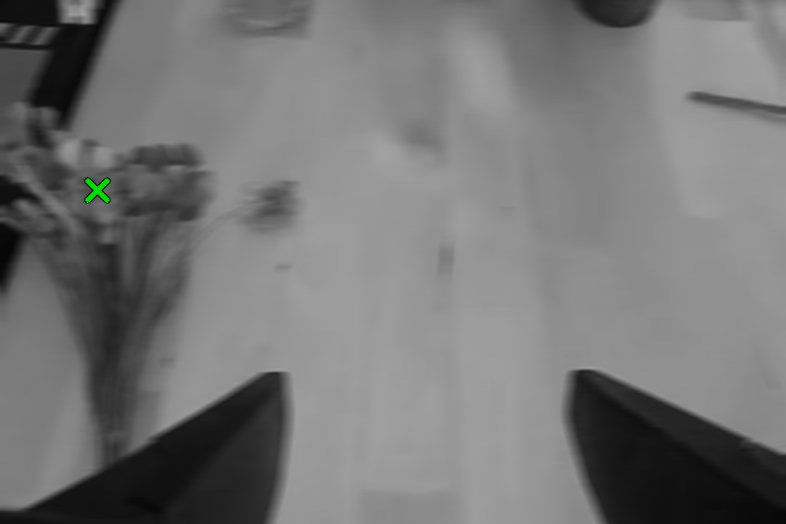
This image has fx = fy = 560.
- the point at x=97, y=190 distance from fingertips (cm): 23.3
